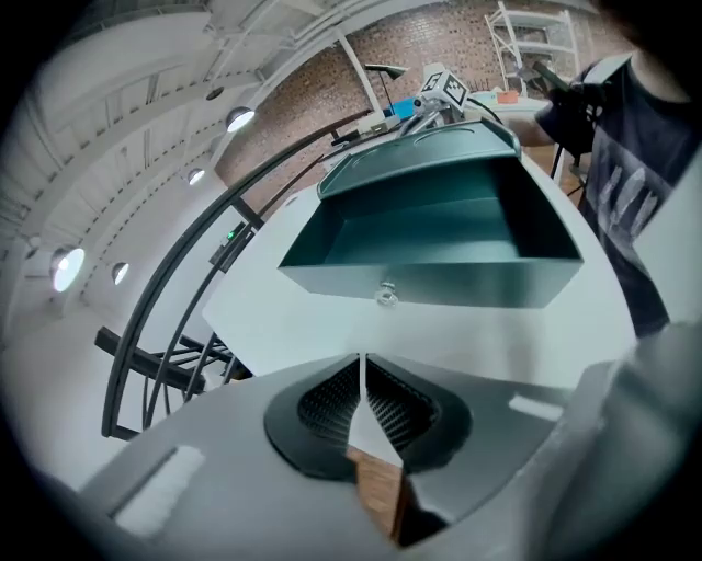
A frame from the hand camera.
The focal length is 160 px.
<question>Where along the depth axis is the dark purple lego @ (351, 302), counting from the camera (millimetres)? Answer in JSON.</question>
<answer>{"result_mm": null}</answer>
